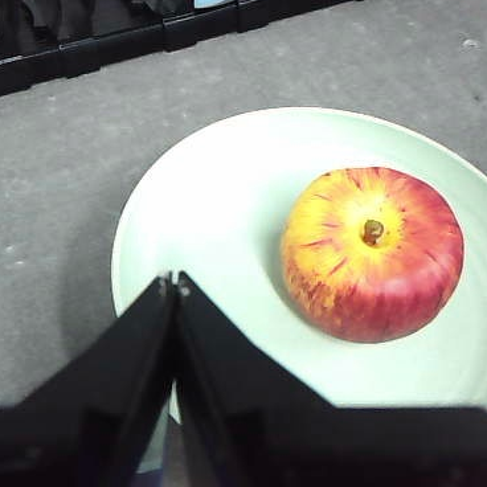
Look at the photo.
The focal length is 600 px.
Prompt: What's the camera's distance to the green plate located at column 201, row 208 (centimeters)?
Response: About 31.5 centimeters.

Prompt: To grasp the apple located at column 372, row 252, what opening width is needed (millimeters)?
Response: 73 millimeters wide.

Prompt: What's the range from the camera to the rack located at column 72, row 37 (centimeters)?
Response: 38.6 centimeters.

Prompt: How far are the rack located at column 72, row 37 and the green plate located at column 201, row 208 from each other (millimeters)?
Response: Around 150 millimeters.

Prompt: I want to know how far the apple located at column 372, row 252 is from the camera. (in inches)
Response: The apple located at column 372, row 252 sits about 9.6 inches away.

